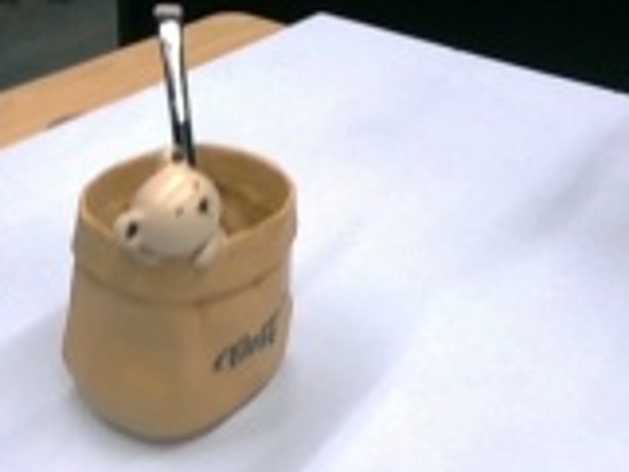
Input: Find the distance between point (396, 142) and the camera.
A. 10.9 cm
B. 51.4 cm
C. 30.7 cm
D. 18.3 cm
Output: B
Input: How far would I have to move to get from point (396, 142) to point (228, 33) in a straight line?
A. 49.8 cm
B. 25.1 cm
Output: B
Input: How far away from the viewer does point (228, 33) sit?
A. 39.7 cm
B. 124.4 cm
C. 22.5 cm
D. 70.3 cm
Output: D
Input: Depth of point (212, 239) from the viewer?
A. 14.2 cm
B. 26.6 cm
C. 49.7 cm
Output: B
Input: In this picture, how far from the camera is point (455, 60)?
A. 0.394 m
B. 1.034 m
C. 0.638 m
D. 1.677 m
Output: C
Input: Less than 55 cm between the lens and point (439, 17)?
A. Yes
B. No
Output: B
